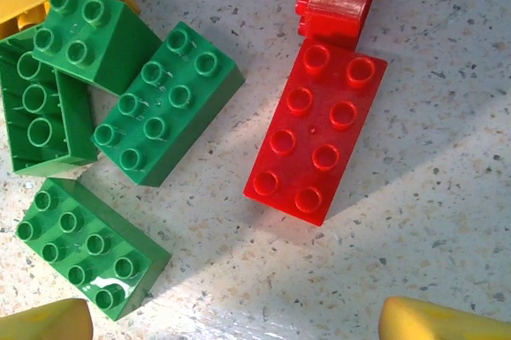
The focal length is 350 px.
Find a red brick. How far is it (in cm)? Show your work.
Location: (316, 131)
Endpoints: (281, 210), (346, 50)
Apparent size = sqrt((346 - 281)**2 + (210 - 50)**2) = 173 px
Real size ~ 6.1 cm
Depth = focal length * real size / apparent size = 350 * 6.1 / 173 = 12.3 cm
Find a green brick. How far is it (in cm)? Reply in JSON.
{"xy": [90, 246], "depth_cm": 14.3}
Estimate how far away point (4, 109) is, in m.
0.155
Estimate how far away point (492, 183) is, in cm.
12.7
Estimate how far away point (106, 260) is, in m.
0.144
